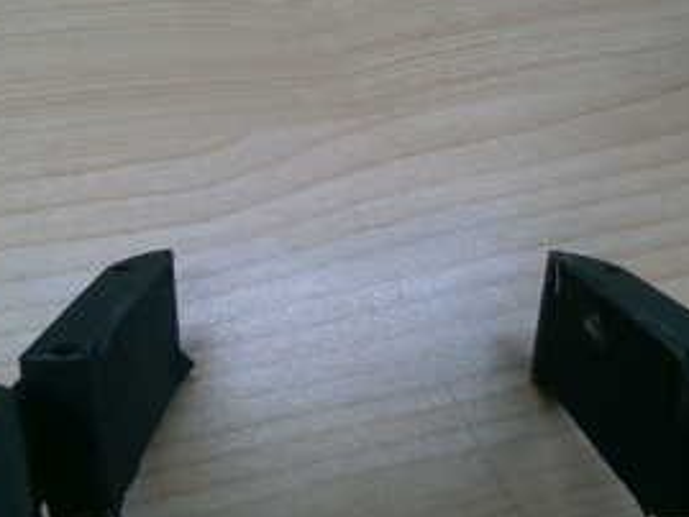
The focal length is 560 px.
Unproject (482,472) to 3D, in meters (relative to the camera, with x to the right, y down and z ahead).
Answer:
(0.024, 0.038, 0.099)

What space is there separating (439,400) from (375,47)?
0.314 feet

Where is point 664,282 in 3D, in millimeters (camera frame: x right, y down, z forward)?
(66, 5, 120)

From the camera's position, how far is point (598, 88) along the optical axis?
148 millimetres

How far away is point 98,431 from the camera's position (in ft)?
0.20

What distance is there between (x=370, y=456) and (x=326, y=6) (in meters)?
0.12

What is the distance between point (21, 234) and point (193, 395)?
0.05m

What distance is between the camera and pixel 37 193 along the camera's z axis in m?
0.12

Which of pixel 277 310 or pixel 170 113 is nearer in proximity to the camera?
pixel 277 310

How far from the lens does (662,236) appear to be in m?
0.13

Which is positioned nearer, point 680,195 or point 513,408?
point 513,408

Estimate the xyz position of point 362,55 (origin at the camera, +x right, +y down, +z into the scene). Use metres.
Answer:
(0.004, -0.054, 0.149)

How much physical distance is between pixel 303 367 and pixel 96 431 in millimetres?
49

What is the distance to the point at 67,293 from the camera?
0.361ft

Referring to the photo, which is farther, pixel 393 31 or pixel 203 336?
pixel 393 31

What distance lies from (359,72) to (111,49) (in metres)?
0.07

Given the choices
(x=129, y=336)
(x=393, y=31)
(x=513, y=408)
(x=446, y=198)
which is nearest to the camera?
(x=129, y=336)

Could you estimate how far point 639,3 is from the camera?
16.6cm

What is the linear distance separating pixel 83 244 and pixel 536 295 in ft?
0.32

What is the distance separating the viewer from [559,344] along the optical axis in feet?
0.29

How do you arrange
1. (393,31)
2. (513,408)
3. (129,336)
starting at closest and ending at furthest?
1. (129,336)
2. (513,408)
3. (393,31)

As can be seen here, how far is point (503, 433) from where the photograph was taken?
10.3 centimetres

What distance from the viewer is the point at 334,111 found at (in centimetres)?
13.8
